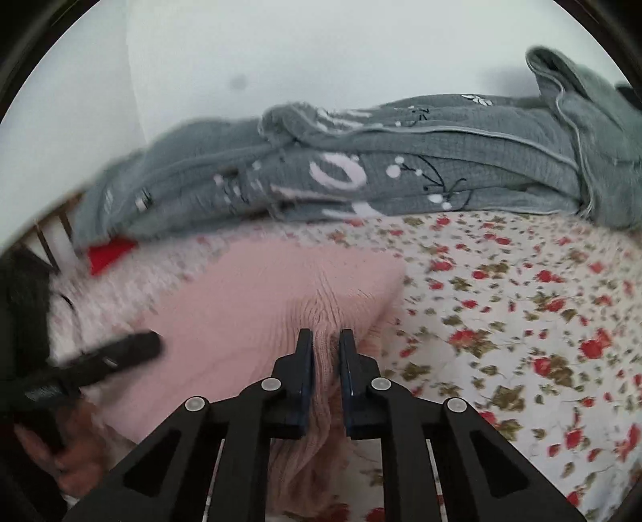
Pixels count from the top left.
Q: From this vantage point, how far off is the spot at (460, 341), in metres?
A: 0.16
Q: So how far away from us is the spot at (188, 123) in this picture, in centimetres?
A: 58
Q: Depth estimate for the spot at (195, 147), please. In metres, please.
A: 0.47
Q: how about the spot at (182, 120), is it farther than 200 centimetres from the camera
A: nope
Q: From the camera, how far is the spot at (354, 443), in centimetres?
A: 12
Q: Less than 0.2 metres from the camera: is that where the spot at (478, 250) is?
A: nope
